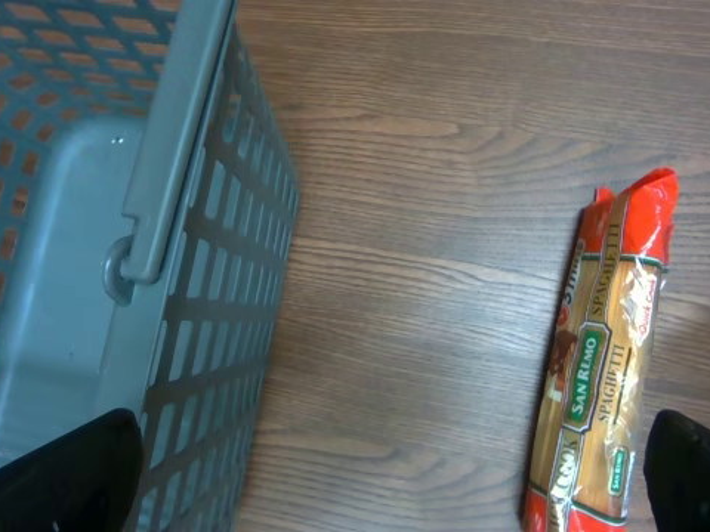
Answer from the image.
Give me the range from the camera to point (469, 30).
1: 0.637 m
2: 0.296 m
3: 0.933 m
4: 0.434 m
4: 0.434 m
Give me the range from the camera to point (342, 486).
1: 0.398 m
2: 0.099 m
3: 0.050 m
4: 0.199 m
1: 0.398 m
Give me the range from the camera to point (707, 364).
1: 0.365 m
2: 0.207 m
1: 0.365 m
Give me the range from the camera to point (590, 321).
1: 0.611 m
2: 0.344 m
2: 0.344 m
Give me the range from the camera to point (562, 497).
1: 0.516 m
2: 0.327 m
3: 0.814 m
2: 0.327 m
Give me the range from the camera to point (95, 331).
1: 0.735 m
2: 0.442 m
2: 0.442 m
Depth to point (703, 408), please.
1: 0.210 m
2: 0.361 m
2: 0.361 m
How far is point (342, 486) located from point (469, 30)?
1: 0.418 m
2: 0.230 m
1: 0.418 m
